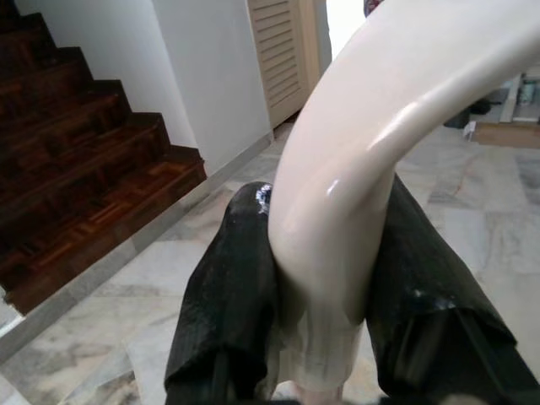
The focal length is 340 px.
- Which of the two, the spot at pixel [309, 391] or the spot at pixel [463, 268], is further from the camera?
- The spot at pixel [309, 391] is further away.
- Which of the two, the spot at pixel [339, 267] or the spot at pixel [409, 198], is further from the camera?
- The spot at pixel [409, 198] is further away.
- Which of the two, the spot at pixel [107, 360] or the spot at pixel [359, 302], is further from the camera?
- The spot at pixel [107, 360] is further away.
- What is the depth value of the spot at pixel [382, 238]?
- Somewhere near 6.7 centimeters.
